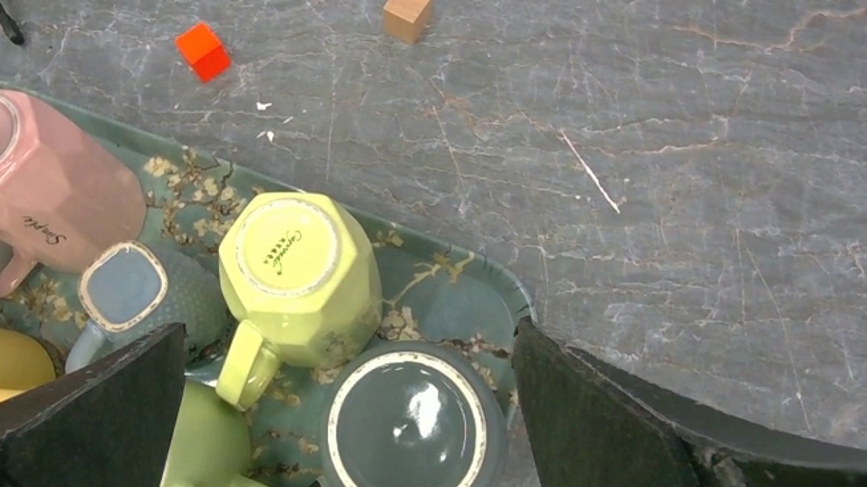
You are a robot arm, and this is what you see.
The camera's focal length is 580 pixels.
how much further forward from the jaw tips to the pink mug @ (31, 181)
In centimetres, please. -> 13.8
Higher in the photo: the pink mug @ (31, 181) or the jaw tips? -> the pink mug @ (31, 181)
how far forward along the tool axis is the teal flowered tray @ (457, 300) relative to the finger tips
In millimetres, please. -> 132
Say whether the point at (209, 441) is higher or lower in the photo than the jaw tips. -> lower
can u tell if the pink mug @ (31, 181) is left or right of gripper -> left
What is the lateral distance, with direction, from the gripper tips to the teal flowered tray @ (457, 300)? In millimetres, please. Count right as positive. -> 66
